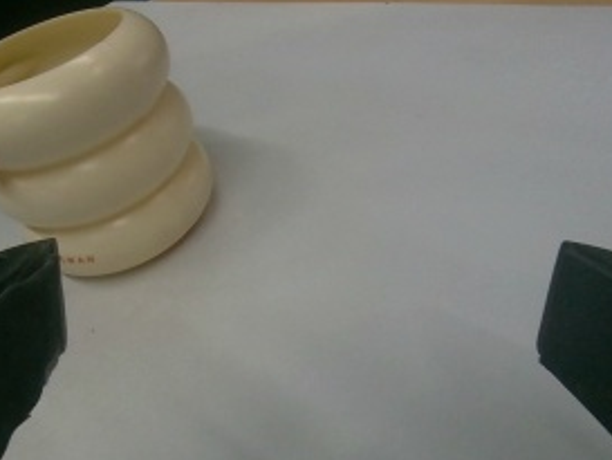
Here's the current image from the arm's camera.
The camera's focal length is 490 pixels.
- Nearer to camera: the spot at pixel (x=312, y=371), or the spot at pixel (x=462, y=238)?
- the spot at pixel (x=312, y=371)
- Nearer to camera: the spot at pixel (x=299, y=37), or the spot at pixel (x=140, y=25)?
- the spot at pixel (x=140, y=25)
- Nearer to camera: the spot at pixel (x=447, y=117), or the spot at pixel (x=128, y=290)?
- the spot at pixel (x=128, y=290)
